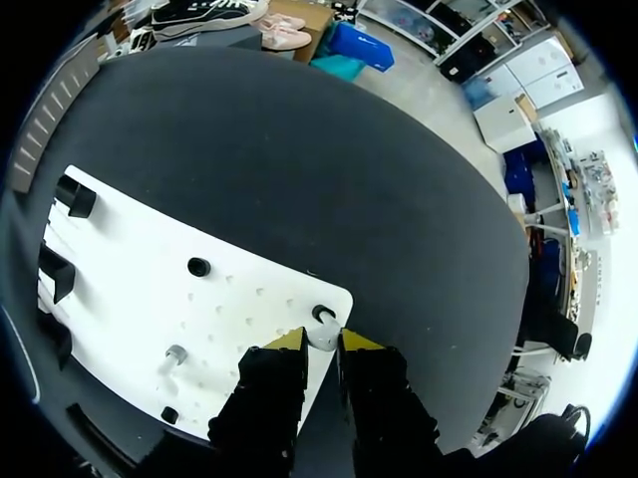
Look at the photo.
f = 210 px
A string stretched from pixel (x=495, y=185) to pixel (x=331, y=222) would measure 230.4 centimetres.
A string stretched from pixel (x=391, y=206) to pixel (x=229, y=94) would measure 17.1 centimetres.
A string stretched from pixel (x=413, y=229) to pixel (x=171, y=322) would measure 19.6 centimetres.
The distance from the camera to pixel (x=495, y=185) is 152.2 centimetres.
In camera coordinates, pixel (x=331, y=222) has a depth of 14.7 centimetres.
